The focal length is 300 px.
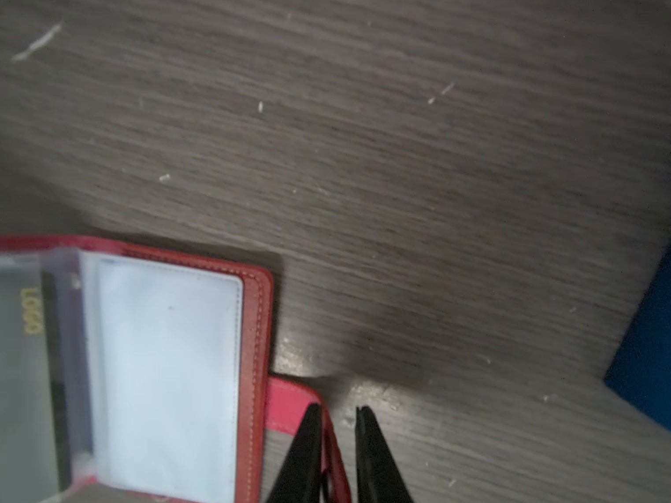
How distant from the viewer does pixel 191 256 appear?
10.6 centimetres

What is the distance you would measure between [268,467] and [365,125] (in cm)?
12.3

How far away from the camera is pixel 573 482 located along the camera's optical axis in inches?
4.07

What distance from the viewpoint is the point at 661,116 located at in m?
0.081

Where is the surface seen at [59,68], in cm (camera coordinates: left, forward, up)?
(9.5, 10.6, 5.9)

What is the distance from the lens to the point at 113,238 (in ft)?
0.372

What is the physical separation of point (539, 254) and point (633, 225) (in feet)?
0.092

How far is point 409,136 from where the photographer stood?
0.093m

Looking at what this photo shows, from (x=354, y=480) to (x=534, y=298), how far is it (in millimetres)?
93

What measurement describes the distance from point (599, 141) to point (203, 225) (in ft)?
0.425

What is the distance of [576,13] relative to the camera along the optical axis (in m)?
0.081

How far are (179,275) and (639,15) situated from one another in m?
0.155

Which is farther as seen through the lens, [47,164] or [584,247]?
[47,164]

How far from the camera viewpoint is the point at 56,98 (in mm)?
108

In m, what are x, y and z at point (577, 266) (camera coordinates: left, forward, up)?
(-0.078, 0.092, -0.004)

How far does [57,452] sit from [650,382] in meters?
0.192

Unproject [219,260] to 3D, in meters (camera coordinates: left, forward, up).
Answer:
(0.041, 0.106, -0.003)

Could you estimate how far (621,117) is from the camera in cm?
8.3

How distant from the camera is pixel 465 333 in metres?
0.101

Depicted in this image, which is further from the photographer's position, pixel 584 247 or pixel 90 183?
pixel 90 183

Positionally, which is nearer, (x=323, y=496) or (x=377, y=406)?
(x=323, y=496)
